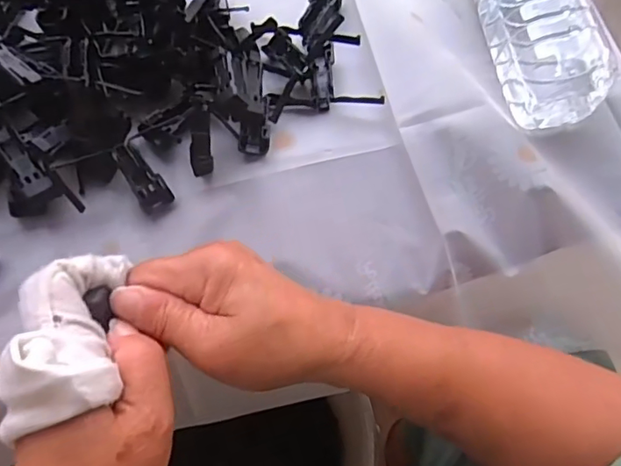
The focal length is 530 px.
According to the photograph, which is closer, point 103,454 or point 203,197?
point 103,454

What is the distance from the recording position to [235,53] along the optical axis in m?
0.363

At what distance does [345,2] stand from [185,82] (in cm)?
13.8

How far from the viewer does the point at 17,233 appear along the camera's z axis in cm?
34.6

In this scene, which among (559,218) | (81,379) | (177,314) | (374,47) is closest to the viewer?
(81,379)

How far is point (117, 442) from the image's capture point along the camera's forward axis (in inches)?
8.34

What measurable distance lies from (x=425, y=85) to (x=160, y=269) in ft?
0.762

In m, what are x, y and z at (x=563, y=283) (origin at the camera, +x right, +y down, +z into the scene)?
(0.164, 0.033, 0.341)

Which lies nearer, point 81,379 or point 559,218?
point 81,379

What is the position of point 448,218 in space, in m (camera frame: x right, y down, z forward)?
(0.090, -0.009, 0.344)

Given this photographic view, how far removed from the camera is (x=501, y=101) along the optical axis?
1.229 feet

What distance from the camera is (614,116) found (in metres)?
0.376

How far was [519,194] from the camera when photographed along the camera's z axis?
34.2 cm

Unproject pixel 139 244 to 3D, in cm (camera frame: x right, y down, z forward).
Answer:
(-10.8, 0.7, 34.0)

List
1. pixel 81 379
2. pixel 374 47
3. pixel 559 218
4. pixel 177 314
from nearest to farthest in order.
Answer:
pixel 81 379 → pixel 177 314 → pixel 559 218 → pixel 374 47

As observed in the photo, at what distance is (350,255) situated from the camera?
1.128 ft

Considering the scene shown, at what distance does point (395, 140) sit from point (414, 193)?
0.041 meters

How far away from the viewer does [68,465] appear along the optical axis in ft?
0.674

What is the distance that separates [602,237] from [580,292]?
3.8 cm

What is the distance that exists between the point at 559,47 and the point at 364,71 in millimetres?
136

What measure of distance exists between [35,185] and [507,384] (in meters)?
0.296

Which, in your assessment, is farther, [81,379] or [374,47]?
[374,47]

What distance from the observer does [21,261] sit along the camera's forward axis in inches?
13.29
